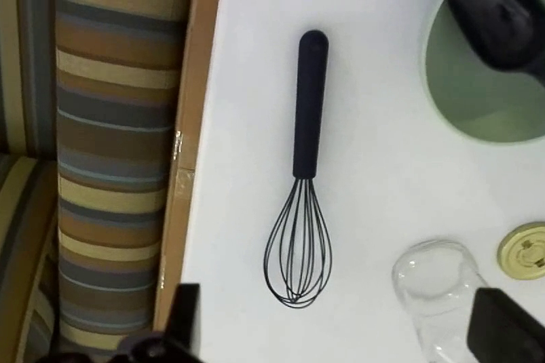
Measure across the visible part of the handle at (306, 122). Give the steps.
Real size ≈ 12.7 cm
Edge pixels: (301, 177), (315, 29)
Size in the image = √((315 - 301)² + (177 - 29)²) = 149 px
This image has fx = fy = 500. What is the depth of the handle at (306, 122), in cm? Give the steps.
Distance from the camera = focal length × real size / size in the image = 500 × 12.7 / 149 = 42.6 cm
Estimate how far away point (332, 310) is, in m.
0.566
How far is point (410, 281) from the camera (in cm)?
54.1
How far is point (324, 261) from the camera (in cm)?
53.0
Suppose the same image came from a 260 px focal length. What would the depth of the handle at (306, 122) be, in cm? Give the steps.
Distance from the camera = focal length × real size / size in the image = 260 × 12.7 / 149 = 22.2 cm
